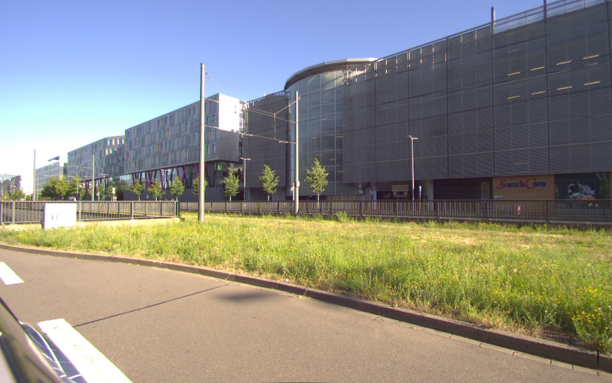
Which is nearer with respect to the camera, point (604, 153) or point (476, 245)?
point (476, 245)

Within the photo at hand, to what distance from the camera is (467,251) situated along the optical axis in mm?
8550

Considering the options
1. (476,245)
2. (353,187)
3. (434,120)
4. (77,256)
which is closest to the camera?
(77,256)

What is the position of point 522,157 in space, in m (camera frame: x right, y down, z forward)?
(25.83, -3.71, 37.14)

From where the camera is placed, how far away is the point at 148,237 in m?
11.1

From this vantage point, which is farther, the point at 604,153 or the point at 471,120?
the point at 471,120

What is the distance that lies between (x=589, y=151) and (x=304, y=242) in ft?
125

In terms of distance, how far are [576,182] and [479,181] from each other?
10.9 meters

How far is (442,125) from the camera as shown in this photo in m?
43.2

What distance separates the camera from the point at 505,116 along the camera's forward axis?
38.7 m

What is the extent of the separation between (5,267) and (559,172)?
45.0 meters

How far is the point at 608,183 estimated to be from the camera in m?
32.8

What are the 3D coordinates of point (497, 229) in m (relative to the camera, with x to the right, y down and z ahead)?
(9.27, 1.79, 15.02)

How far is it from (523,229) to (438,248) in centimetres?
853

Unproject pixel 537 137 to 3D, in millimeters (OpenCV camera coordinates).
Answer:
(26915, -5914, 36294)

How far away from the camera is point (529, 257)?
23.6ft

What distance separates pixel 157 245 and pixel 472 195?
4812cm

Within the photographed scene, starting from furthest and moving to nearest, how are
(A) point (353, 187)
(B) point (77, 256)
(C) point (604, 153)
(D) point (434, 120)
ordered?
(A) point (353, 187) → (D) point (434, 120) → (C) point (604, 153) → (B) point (77, 256)

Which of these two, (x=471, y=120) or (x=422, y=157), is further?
(x=422, y=157)

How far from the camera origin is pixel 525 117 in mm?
37461

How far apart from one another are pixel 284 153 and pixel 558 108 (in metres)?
42.5

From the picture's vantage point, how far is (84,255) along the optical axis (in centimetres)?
824

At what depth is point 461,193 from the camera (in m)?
53.3
